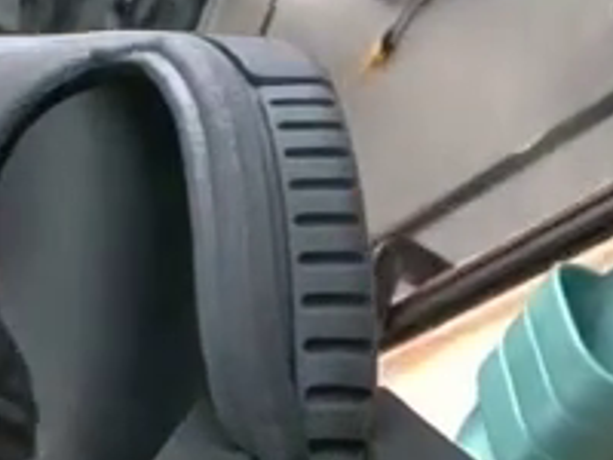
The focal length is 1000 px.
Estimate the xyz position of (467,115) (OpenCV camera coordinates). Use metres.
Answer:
(0.450, -0.326, 2.935)

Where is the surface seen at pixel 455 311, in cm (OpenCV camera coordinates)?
(9.6, 5.4, 66.9)

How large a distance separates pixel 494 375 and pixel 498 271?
13.4 centimetres

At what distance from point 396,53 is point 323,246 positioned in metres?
3.553

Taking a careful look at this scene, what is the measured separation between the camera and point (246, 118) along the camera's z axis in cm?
10.3

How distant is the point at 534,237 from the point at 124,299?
1.669 feet

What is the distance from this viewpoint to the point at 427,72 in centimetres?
329.5

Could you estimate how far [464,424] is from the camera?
1.851 ft

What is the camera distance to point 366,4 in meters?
3.908

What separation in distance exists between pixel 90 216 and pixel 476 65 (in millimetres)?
2985

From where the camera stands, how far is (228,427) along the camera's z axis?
3.53 inches

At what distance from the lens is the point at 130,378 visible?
0.483 ft

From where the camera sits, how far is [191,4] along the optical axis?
18.977 feet

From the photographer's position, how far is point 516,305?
0.627 m

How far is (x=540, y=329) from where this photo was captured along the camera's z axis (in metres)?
0.499

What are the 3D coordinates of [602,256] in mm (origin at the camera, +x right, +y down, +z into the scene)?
(166, 15, 588)
